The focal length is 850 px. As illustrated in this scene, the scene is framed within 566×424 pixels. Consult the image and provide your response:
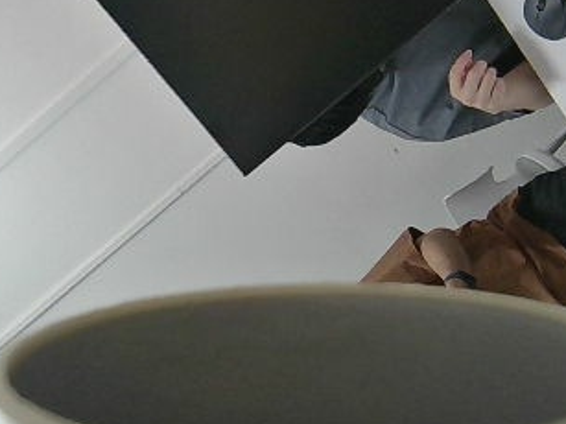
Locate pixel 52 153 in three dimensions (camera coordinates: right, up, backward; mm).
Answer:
(-690, 174, -2521)

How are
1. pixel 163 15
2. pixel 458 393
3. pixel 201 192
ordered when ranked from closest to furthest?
pixel 458 393 < pixel 163 15 < pixel 201 192

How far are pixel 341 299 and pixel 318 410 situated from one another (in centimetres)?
2.1

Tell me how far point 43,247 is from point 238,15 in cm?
201.9

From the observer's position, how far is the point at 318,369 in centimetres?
15.0

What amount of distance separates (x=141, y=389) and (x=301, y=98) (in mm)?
601

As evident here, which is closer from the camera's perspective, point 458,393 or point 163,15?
point 458,393

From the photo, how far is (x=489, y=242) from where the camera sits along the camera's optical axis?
1.99 m

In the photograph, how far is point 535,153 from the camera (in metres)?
2.13

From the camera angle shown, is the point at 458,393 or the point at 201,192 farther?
the point at 201,192

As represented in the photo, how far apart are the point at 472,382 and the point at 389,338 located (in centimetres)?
1.6

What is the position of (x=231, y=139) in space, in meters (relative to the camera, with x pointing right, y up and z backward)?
(-0.044, 0.062, -0.723)

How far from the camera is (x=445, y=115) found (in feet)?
5.30

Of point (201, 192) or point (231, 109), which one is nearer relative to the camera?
point (231, 109)

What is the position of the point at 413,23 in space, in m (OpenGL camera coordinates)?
(0.110, 0.160, -0.732)

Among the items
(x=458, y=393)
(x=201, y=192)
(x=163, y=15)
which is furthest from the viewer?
(x=201, y=192)

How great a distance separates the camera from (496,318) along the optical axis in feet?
0.47

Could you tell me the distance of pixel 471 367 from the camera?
144mm

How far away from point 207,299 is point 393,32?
2.020 feet

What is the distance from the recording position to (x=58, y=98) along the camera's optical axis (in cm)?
247.7

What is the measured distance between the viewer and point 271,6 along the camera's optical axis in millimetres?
722

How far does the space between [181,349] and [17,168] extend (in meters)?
2.50

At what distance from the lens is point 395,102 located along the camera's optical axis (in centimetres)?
161.2
